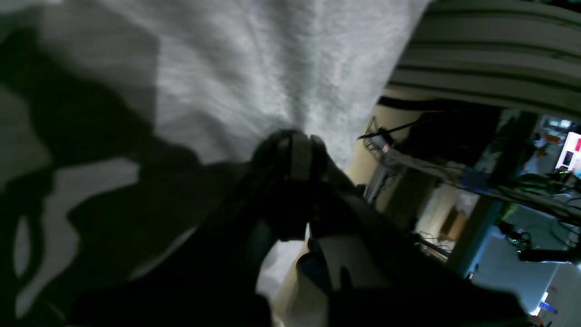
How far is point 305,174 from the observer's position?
100mm
